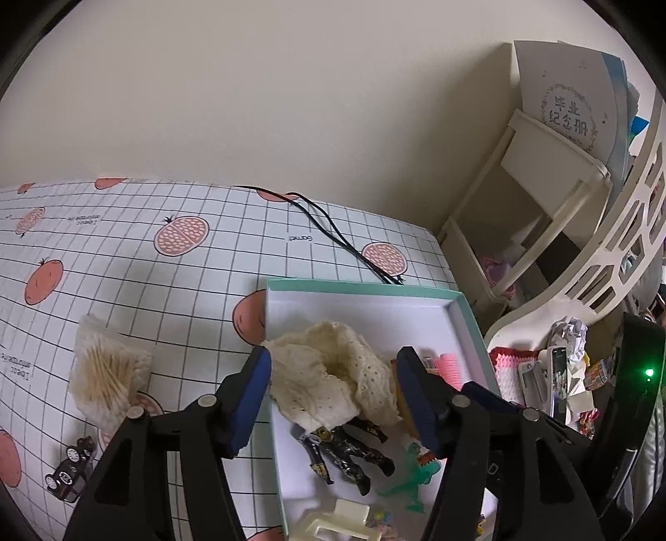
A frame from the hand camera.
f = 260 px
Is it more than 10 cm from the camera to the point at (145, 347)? Yep.
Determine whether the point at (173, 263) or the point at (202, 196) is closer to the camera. I'd say the point at (173, 263).
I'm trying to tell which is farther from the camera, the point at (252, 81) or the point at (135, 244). The more distant is the point at (252, 81).
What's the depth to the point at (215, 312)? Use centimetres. I'd say 21.4 cm.
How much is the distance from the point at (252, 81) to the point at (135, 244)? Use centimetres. About 27.4 cm.
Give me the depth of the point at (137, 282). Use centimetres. The camera is 20.0 cm from the point at (137, 282).
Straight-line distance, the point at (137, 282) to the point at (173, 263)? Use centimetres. It comes to 4.4 cm.
